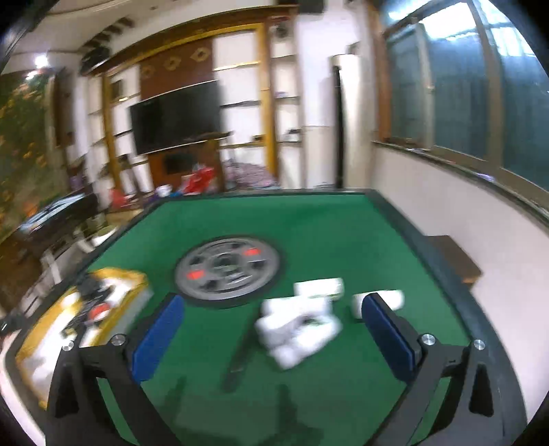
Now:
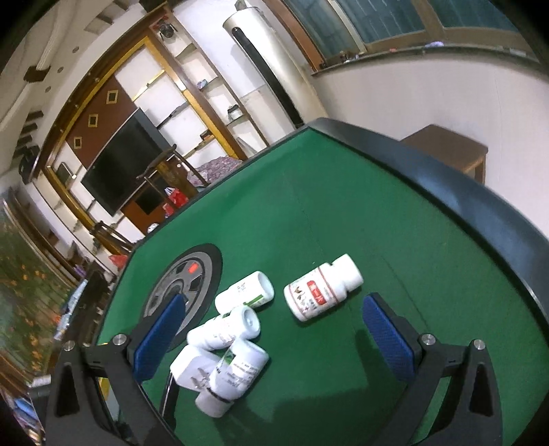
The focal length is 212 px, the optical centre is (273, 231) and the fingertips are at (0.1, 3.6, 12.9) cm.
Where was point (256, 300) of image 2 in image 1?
[334, 296]
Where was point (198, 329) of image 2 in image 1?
[280, 300]
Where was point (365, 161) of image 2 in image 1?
[401, 240]
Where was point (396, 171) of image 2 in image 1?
[422, 257]
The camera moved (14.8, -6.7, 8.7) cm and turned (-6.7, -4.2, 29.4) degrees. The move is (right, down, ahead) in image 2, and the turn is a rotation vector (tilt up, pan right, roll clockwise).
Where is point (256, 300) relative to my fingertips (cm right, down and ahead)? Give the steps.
Match in image 1: (334, 296)
Lens distortion: too large to triangulate
Estimated depth ≈ 19.8 cm
Right of the camera ≈ -1.6 cm
Down from the camera ≈ 6.8 cm
From the fingertips = (right, down, depth) − fingertips = (-1.6, 6.8, 19.8) − (0.1, 3.6, 12.9) = (-1.7, 3.2, 6.9) cm
Between the fingers? no
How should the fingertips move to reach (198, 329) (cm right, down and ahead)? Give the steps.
Match in image 1: (280, 300)
Lens distortion: too large to triangulate
Estimated depth ≈ 19.4 cm
Right of the camera ≈ -7.8 cm
Down from the camera ≈ 10.3 cm
From the fingertips = (right, down, depth) − fingertips = (-7.8, 10.3, 19.4) − (0.1, 3.6, 12.9) = (-7.9, 6.7, 6.5) cm
Between the fingers? no
